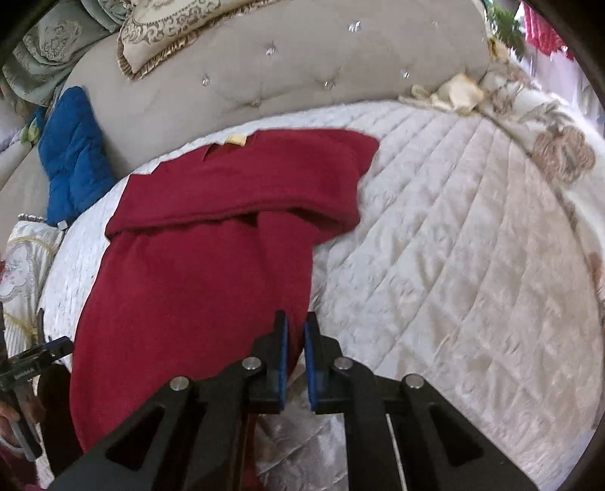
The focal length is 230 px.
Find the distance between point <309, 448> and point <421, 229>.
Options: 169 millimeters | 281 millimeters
169 millimeters

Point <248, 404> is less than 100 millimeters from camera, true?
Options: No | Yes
Yes

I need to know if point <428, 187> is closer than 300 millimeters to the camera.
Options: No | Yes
Yes

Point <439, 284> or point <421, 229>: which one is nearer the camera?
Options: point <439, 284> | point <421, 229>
point <439, 284>

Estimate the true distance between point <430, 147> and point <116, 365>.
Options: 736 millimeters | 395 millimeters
395 millimeters

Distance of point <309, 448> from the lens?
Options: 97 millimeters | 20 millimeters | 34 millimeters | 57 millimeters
97 millimeters

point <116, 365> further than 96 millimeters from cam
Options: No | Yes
Yes

